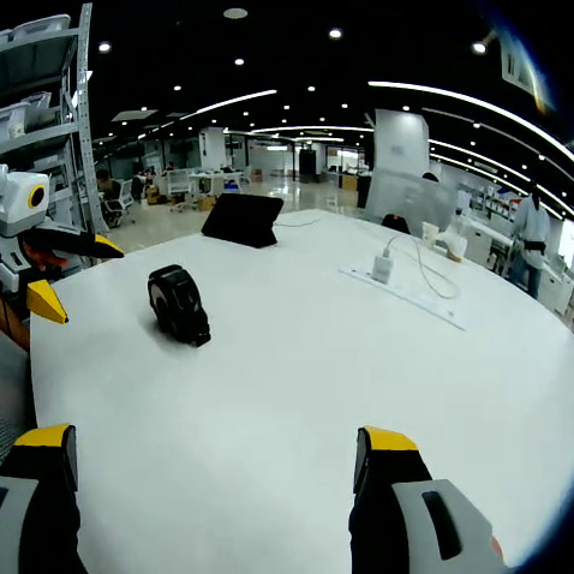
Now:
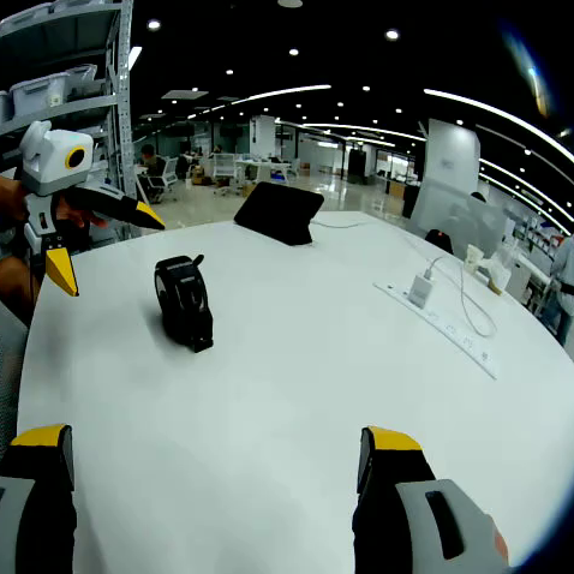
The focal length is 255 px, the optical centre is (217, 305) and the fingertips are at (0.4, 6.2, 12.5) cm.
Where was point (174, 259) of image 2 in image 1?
[167, 268]
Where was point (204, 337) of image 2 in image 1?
[203, 332]
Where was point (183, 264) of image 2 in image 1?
[176, 271]
